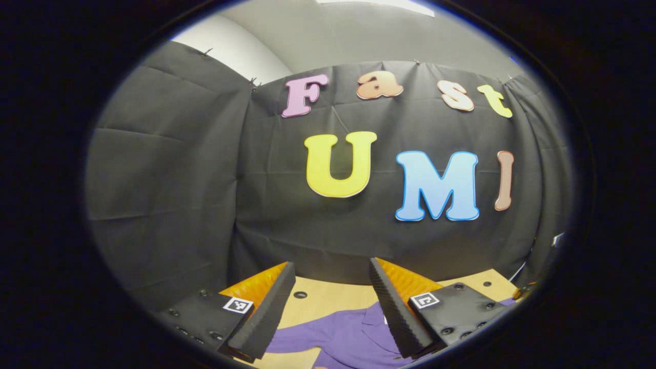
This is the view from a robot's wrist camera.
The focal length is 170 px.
Is pixel (x=354, y=195) located more distant from the camera compared to pixel (x=286, y=206)? Return a boolean.
false
Is pixel (x=239, y=230) located more distant from the camera compared to pixel (x=336, y=141)? Return a boolean.
true
Is pixel (x=244, y=203) located more distant from the camera compared to pixel (x=354, y=225)? Return a boolean.
true
What is the distance between the camera and pixel (x=224, y=148)? A rough figure will do. Tell me briefly.
Somewhere near 94 cm.
Determine the distance from pixel (x=239, y=230) to pixel (x=286, y=206). A rough figure will do. Tell me briefly.
About 48 cm.
